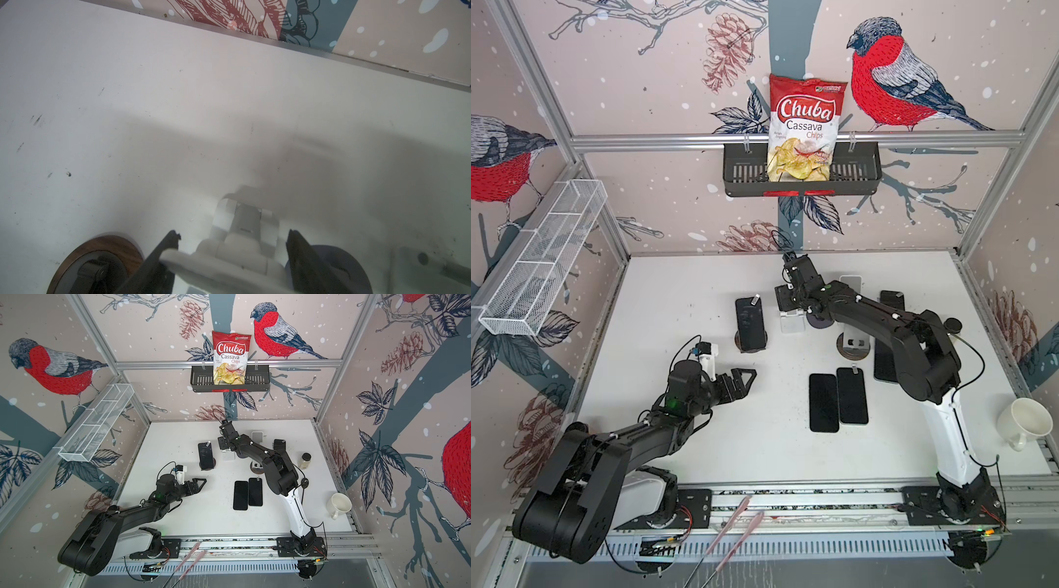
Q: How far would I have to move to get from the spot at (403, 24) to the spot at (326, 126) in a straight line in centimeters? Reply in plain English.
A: Measured in 3D, the distance from the spot at (403, 24) to the spot at (326, 126) is 16.3 centimeters.
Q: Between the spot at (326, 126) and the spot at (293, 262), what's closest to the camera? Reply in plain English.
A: Between the spot at (293, 262) and the spot at (326, 126), the nearer to the camera turns out to be the spot at (293, 262).
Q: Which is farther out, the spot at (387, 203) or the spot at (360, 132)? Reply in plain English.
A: In this photo, of the spot at (387, 203) and the spot at (360, 132), the more distant one is the spot at (360, 132).
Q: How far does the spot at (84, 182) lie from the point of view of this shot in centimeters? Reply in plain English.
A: In camera coordinates, the spot at (84, 182) has a depth of 19.6 centimeters.
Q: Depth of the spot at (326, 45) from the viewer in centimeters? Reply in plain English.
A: From where the picture was taken, the spot at (326, 45) is about 26.4 centimeters away.
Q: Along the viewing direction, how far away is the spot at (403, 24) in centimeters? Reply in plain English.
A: The depth of the spot at (403, 24) is 21.4 centimeters.
